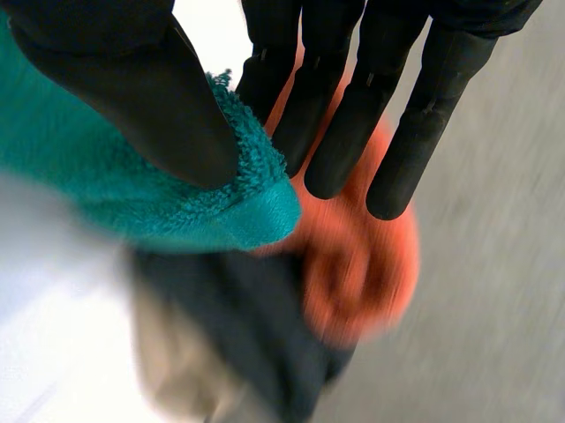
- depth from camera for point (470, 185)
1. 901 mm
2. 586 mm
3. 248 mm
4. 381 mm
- 2. 586 mm
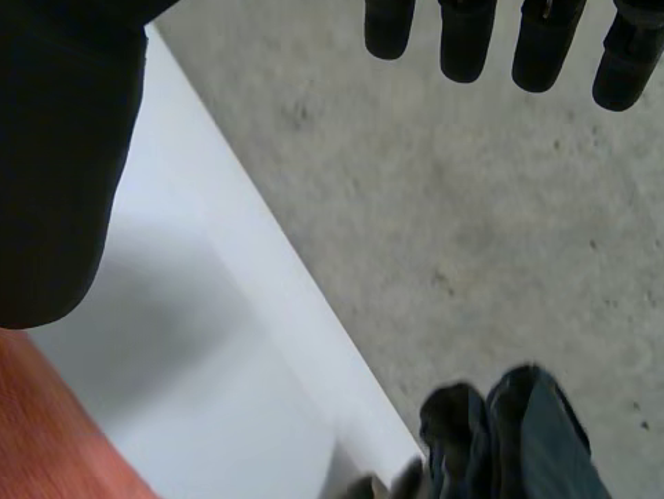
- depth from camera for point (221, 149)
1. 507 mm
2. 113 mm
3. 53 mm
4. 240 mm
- 1. 507 mm
